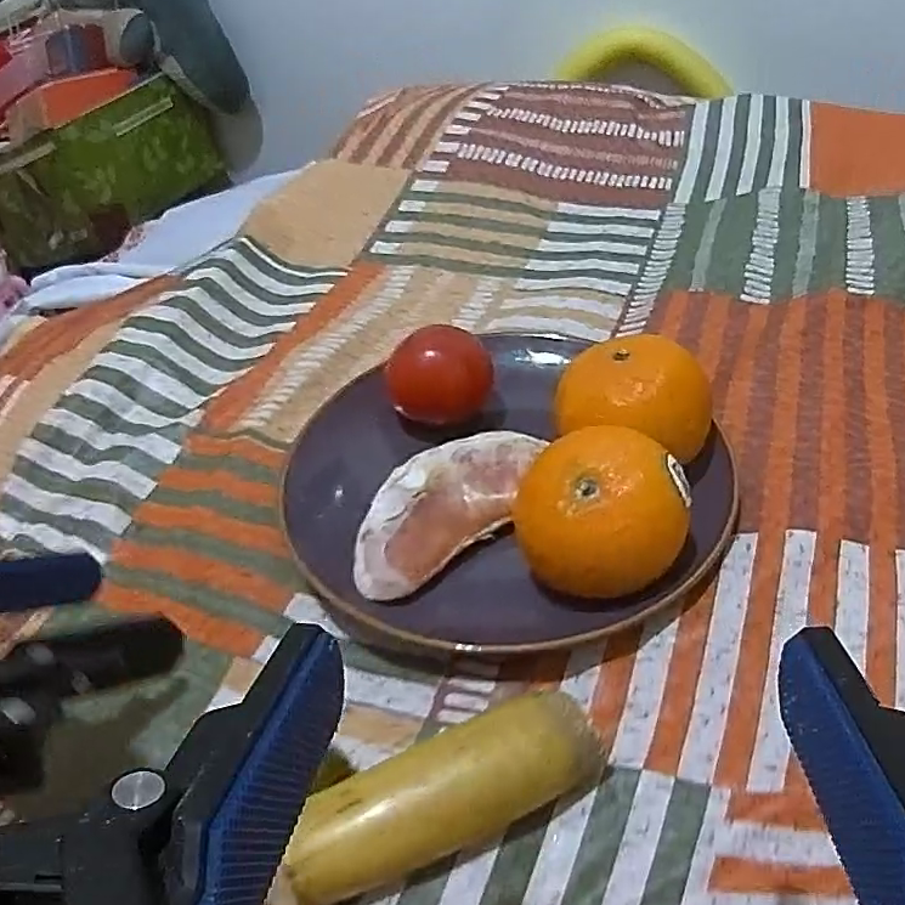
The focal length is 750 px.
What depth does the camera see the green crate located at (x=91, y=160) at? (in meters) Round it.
1.23m, roughly.
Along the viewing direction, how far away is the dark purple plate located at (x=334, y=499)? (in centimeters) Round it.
Somewhere near 32cm.
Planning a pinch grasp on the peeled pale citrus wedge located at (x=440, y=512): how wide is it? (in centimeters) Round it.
Around 4cm across.
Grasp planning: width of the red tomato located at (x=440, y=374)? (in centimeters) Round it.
It's about 5cm across.
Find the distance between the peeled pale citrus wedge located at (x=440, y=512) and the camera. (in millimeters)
The peeled pale citrus wedge located at (x=440, y=512) sits about 295mm away.
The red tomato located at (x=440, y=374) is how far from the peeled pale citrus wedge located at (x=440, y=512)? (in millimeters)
72mm or so.
